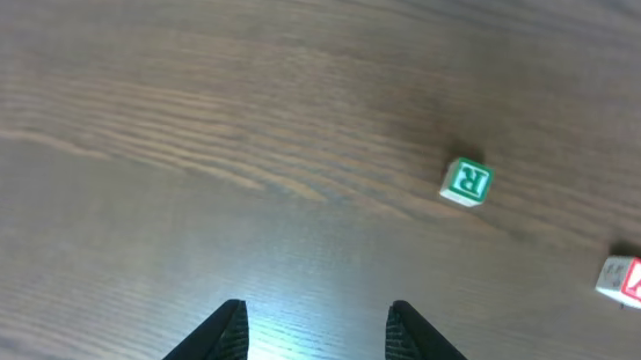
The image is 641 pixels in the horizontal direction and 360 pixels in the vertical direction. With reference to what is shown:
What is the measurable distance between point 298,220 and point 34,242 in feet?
0.853

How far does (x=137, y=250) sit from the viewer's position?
348 millimetres

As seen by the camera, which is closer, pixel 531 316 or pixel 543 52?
pixel 531 316

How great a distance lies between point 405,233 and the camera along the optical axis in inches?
13.09

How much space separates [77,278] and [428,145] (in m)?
0.351

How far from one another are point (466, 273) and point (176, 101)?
1.030 feet

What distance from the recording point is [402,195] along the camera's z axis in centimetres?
33.8

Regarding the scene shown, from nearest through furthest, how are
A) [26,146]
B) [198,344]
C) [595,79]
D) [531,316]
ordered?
[198,344] < [531,316] < [595,79] < [26,146]

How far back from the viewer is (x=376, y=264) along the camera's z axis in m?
0.330

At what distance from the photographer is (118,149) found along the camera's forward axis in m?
0.366

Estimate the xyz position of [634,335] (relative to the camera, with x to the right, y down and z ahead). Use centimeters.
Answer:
(25.5, 12.6, 30.5)

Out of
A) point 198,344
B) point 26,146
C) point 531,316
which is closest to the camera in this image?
point 198,344

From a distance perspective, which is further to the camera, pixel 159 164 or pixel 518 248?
pixel 159 164

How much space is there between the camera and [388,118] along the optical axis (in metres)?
0.351

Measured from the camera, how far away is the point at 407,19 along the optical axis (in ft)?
1.199

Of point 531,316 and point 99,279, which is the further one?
point 99,279

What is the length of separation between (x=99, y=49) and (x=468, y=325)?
0.445 metres

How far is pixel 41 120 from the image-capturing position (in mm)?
377

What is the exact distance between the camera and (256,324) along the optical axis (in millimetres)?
329

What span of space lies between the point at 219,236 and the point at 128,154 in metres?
0.125

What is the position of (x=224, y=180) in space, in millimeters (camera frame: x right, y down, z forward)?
(-91, 0, 353)

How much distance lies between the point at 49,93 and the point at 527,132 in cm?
47.0

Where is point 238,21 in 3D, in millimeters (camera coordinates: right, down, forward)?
(-83, -160, 379)
